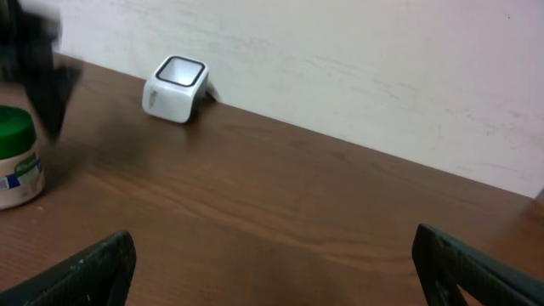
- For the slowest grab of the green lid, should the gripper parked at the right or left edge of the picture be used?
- Right.
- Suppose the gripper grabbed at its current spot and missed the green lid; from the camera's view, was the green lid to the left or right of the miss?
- Left.
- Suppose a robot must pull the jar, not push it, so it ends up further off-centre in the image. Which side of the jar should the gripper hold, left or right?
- Left.
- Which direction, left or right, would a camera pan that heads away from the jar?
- Right.
